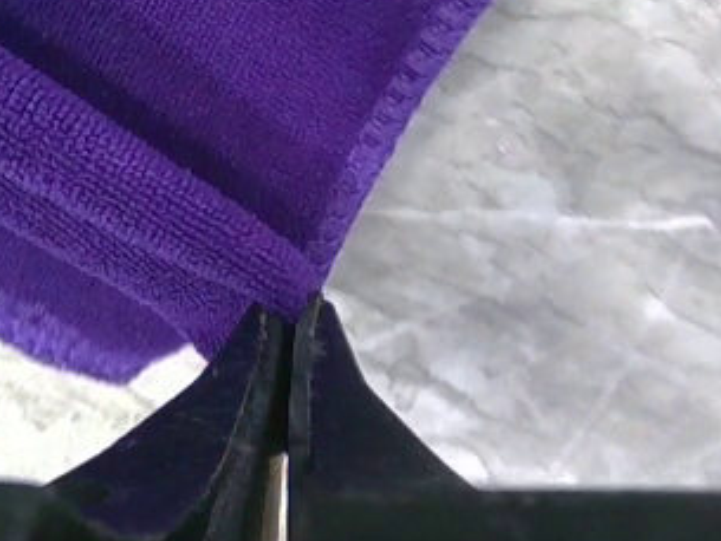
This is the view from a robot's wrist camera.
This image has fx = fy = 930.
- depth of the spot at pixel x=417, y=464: 3 in.
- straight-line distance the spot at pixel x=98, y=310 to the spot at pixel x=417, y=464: 4 in.
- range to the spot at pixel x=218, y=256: 6 in.
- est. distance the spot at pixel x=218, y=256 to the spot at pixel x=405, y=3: 2 in.
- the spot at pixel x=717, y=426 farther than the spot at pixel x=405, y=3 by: 2 in.
